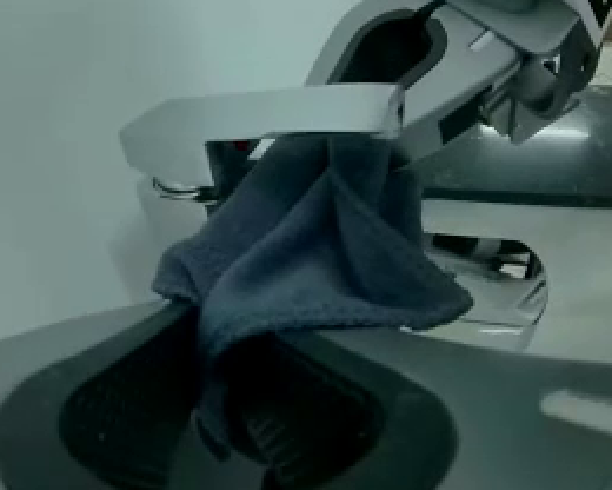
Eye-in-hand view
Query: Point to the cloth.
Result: (x=304, y=253)
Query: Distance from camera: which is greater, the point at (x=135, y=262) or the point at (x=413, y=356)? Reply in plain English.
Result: Ranking the point at (x=135, y=262) and the point at (x=413, y=356) by depth, the farther comes out as the point at (x=135, y=262).
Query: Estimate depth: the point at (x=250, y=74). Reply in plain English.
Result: The estimated depth of the point at (x=250, y=74) from the camera is 28 cm.
